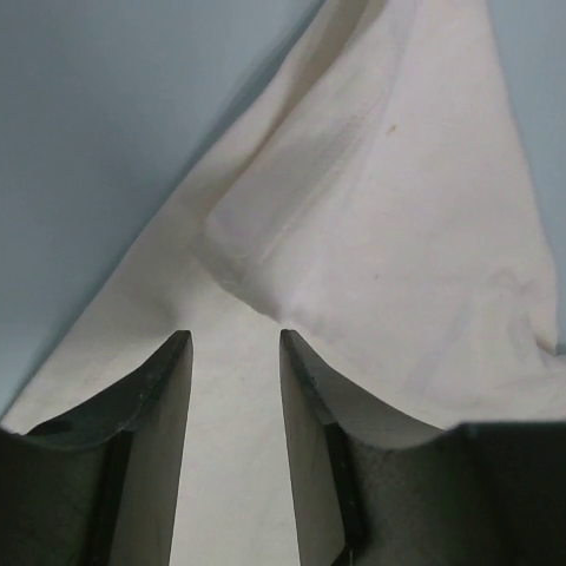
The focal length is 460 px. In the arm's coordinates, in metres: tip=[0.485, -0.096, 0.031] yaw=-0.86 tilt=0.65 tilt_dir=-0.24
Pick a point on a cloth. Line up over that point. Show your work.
Cloth: at (361, 209)
Where the gripper would land: (210, 320)
Offset right in the image ≈ 0.063 m
Offset up in the image ≈ 0.029 m
Image right, in the arm's axes = (cos(yaw), sin(yaw)) = (cos(-0.86), sin(-0.86)) = (0.652, -0.758)
Image up, in the arm's axes = (-sin(yaw), cos(yaw)) = (0.758, 0.652)
Move = offset right · image right + offset up · image up = 0.063 · (0.652, -0.758) + 0.029 · (0.758, 0.652) = (0.063, -0.029) m
New position = tip + move = (0.485, -0.096) + (0.063, -0.029) = (0.548, -0.125) m
Distance to move = √(0.063² + (-0.029)²) = 0.069 m
Lined up before the move (within 0.02 m)? 0.069 ≥ 0.02, so no
